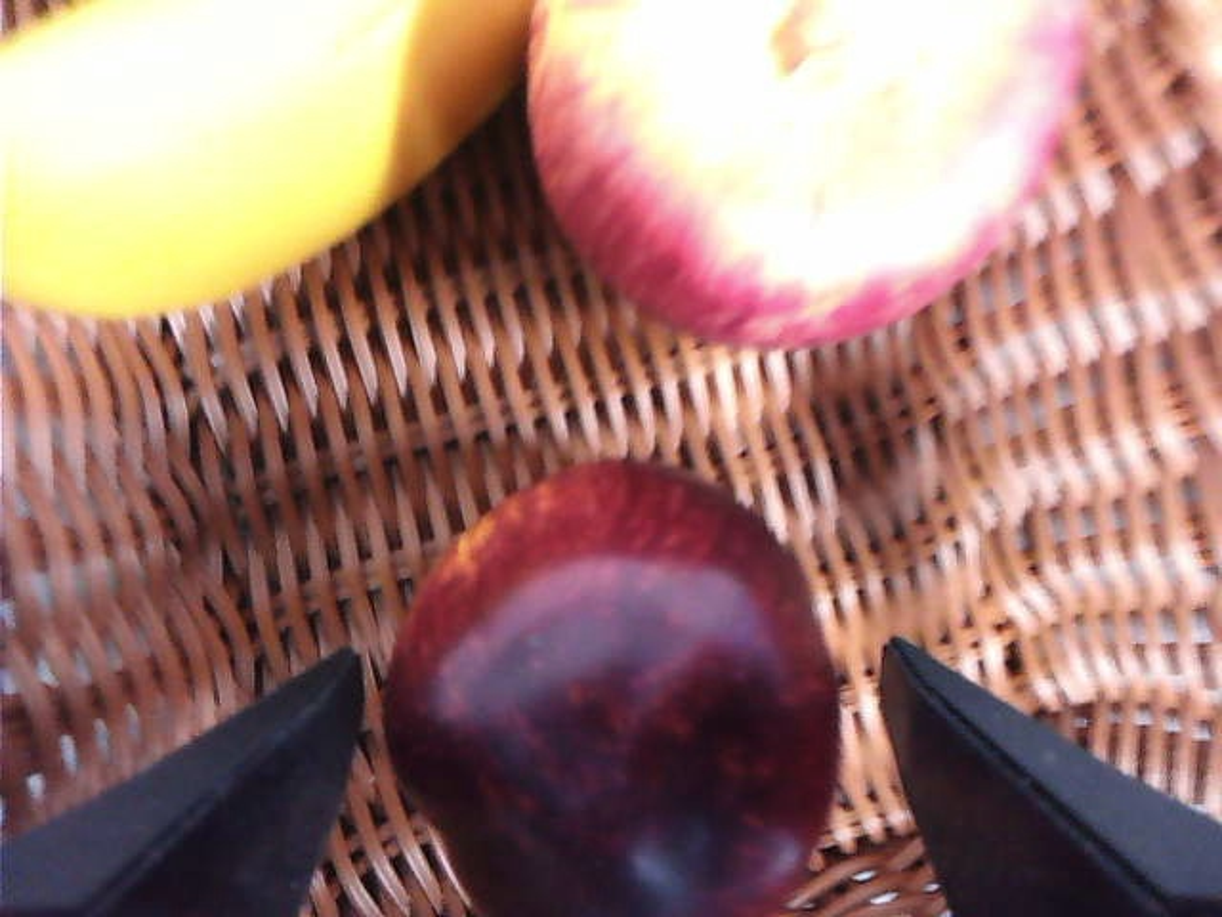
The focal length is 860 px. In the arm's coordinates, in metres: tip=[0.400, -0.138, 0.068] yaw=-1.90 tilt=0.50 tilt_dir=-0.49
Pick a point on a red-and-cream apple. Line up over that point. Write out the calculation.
Red-and-cream apple: pixel (802, 153)
Where the gripper would land: (632, 668)
Offset right in the image ≈ 0.016 m
Offset up in the image ≈ 0.061 m
Image right, in the arm's axes = (cos(yaw), sin(yaw)) = (cos(-1.90), sin(-1.90)) = (-0.323, -0.946)
Image up, in the arm's axes = (-sin(yaw), cos(yaw)) = (0.946, -0.323)
Move = offset right × image right + offset up × image up = 0.016 × (-0.323, -0.946) + 0.061 × (0.946, -0.323) = (0.053, -0.035) m
New position = tip + move = (0.400, -0.138) + (0.053, -0.035) = (0.453, -0.173) m
Length of the move = √(0.053² + (-0.035)²) = 0.064 m
Already lined up (within 0.02 m)? 0.064 ≥ 0.02, so no
